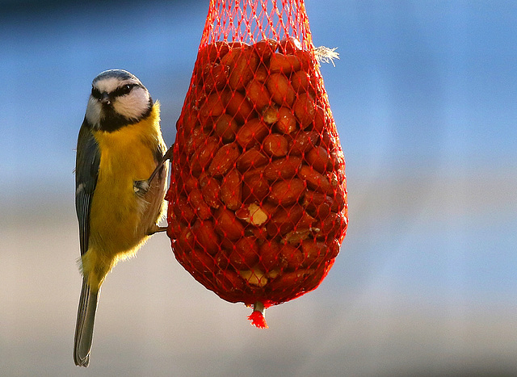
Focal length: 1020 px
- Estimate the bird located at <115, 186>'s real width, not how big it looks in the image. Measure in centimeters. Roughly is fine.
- The bird located at <115, 186> is roughly 3cm across.
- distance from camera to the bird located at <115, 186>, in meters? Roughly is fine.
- The camera is separated from the bird located at <115, 186> by 0.38m.
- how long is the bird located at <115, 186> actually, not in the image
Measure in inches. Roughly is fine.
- Based on the photo, the length of the bird located at <115, 186> is estimated at 4in.
